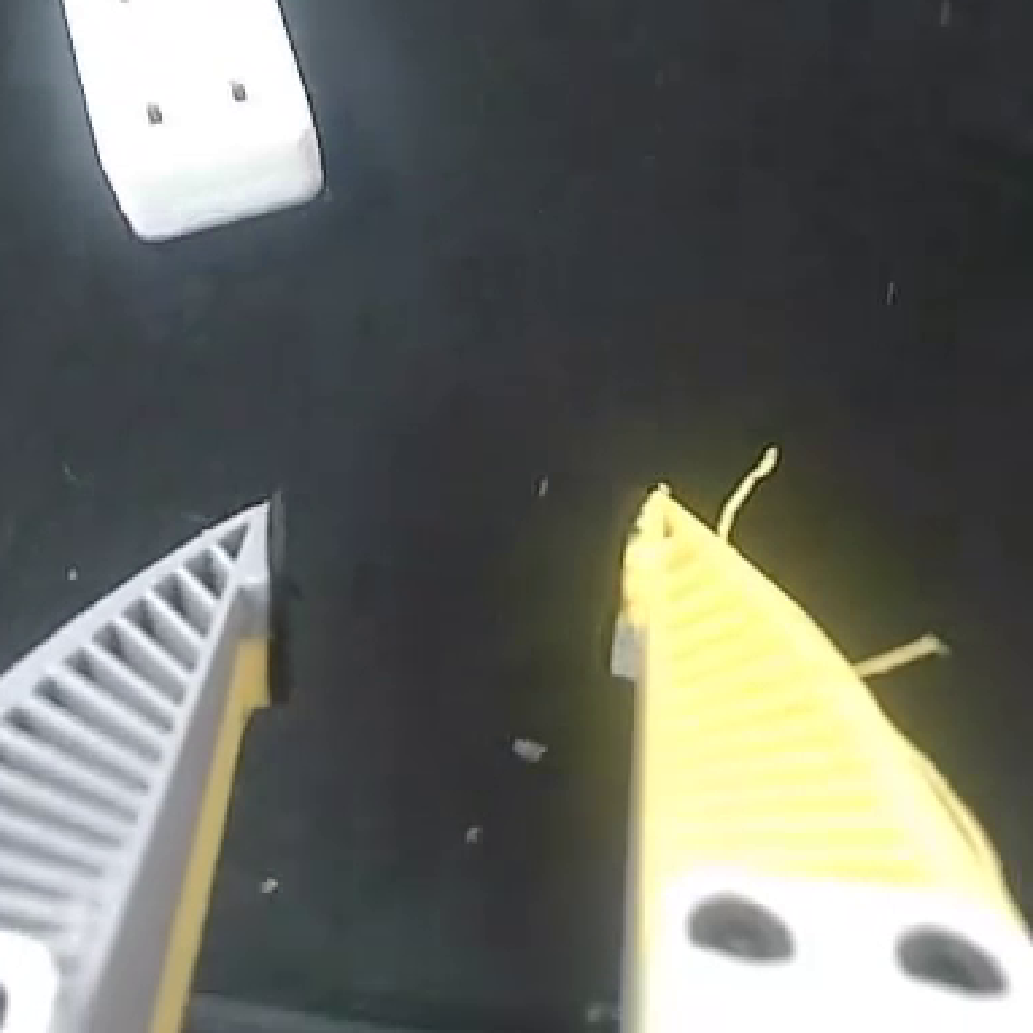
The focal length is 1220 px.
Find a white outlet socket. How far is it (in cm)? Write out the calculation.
Location: (190, 76)
Edges: (81, 78), (284, 24)
Apparent span = sqrt((284 - 81)^2 + (78 - 24)^2) = 210 px
True span ≈ 2.9 cm
Depth = focal length * true span / apparent span = 1220 * 2.9 / 210 = 16.8 cm
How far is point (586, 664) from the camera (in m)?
0.164
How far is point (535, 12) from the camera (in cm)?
20.2
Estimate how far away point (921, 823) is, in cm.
8.6
